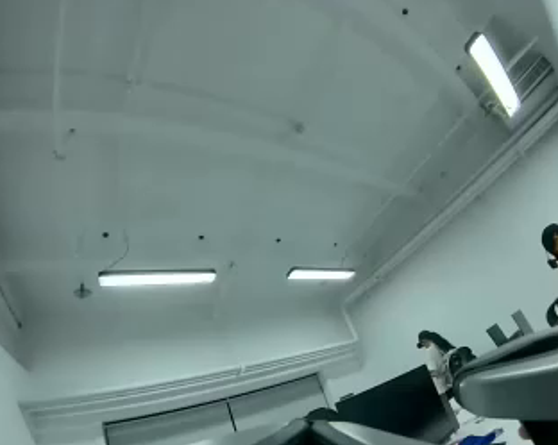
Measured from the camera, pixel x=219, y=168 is 107.2 in away.
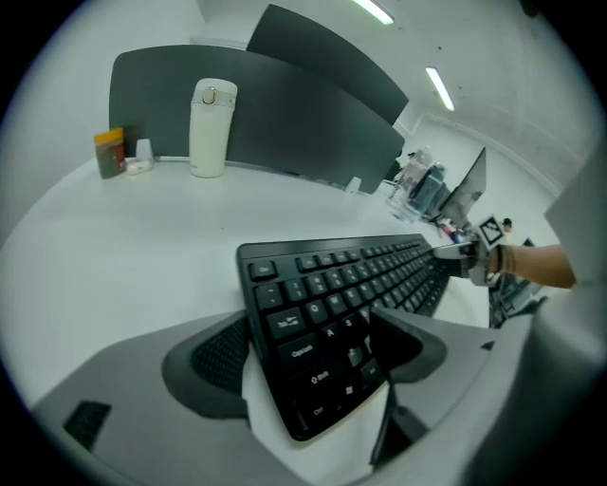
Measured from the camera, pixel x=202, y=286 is 4.0 in away.
